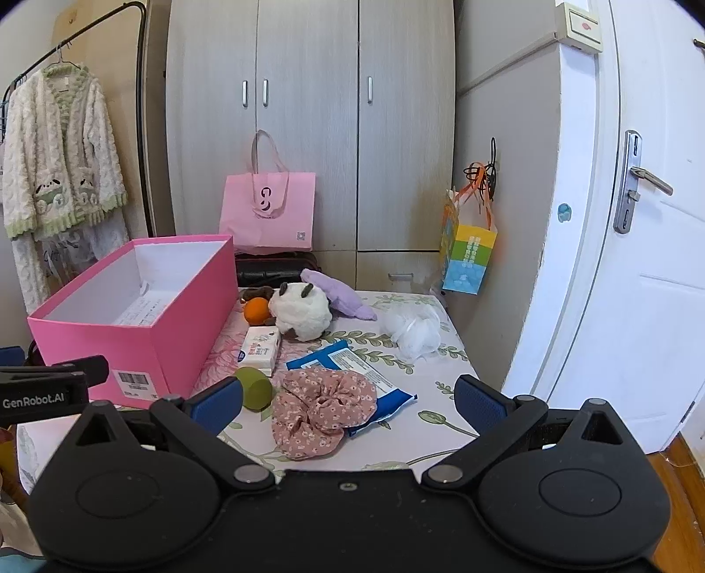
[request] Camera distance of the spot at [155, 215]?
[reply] Roughly 122.7 centimetres.
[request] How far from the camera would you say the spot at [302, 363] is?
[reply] The depth is 37.2 centimetres.
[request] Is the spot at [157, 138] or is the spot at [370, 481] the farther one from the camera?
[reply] The spot at [157, 138].
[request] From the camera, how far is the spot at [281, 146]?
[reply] The camera is 102.9 centimetres from the spot at [281, 146].
